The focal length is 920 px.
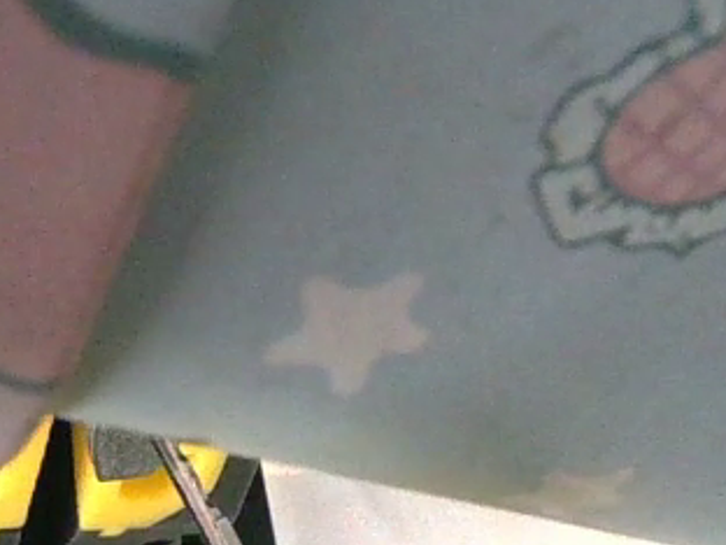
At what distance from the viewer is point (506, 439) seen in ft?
0.226

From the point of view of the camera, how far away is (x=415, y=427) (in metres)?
0.068

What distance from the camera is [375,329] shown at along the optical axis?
0.062 meters

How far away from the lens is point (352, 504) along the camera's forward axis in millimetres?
264

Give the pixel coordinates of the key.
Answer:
(226, 534)

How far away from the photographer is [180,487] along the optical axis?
0.135m

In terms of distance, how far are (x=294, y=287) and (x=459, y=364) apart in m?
0.014

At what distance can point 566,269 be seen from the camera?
60mm

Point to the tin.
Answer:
(582, 75)

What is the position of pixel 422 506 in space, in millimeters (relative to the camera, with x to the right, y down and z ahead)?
(14, 56, 220)

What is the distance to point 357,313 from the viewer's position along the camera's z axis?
61mm

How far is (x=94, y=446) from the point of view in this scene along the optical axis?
0.426 ft

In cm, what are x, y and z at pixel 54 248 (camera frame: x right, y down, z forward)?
(-1.8, -0.1, 5.1)
